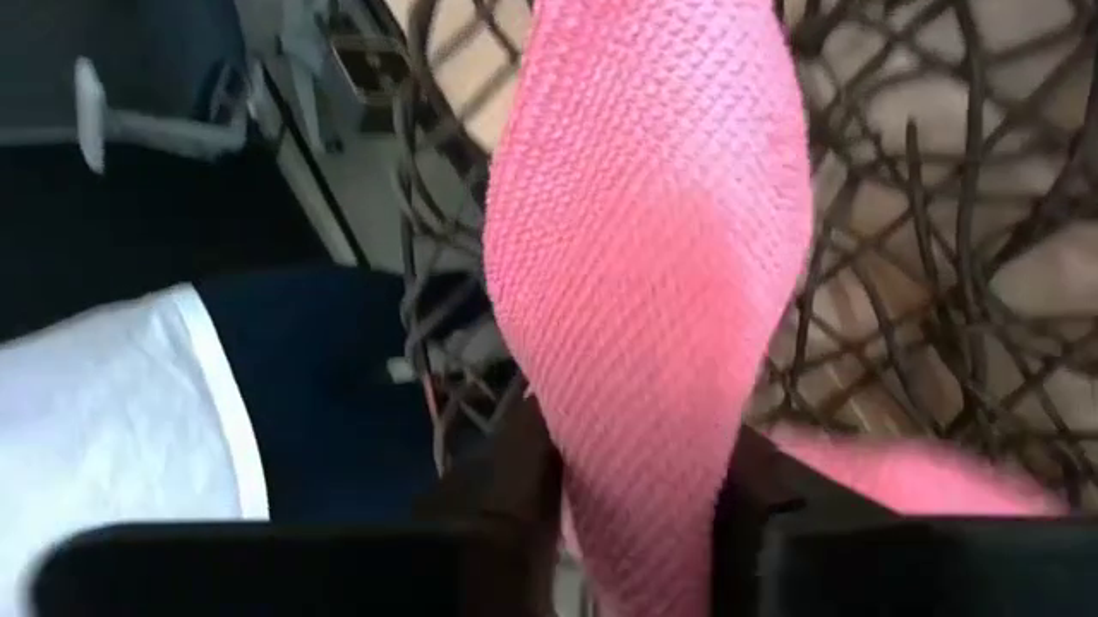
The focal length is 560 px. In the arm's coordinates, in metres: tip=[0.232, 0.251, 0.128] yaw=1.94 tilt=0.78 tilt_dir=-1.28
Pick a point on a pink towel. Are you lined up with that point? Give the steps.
Pink towel: pixel (644, 463)
Where the gripper would land if it went straight down: (844, 287)
Offset right in the picture ≈ 0.022 m (measured in the arm's xy plane; from this camera angle, the point appears left of the landing spot)
Offset up in the picture ≈ 0.007 m (measured in the arm's xy plane; from this camera angle, the point appears below the landing spot)
Picture right, in the arm's axes = (cos(yaw), sin(yaw)) = (cos(1.94), sin(1.94)) = (-0.361, 0.933)
Picture up, in the arm's axes = (-sin(yaw), cos(yaw)) = (-0.933, -0.361)
Move = offset right * picture right + offset up * picture up = 0.022 * (-0.361, 0.933) + 0.007 * (-0.933, -0.361) = (-0.014, 0.018) m
Target = tip + move = (0.232, 0.251) + (-0.014, 0.018) = (0.218, 0.269) m
Length of the move = sqrt((-0.014)^2 + 0.018^2) = 0.023 m
Lined up (within 0.02 m)? 0.023 >= 0.02, so no
